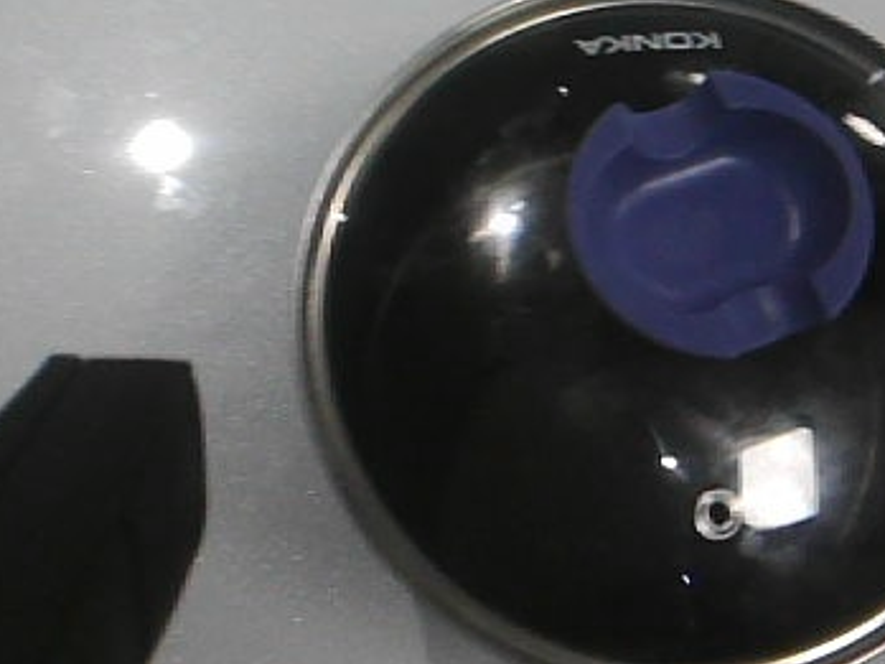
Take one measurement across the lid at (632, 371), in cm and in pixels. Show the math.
Real span ≈ 17.3 cm
Edges: (489, 637), (824, 17)
Span in the image = √((824 - 489)² + (637 - 17)²) = 705 px
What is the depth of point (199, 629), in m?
0.328
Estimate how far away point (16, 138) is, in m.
0.382
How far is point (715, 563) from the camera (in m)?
0.258
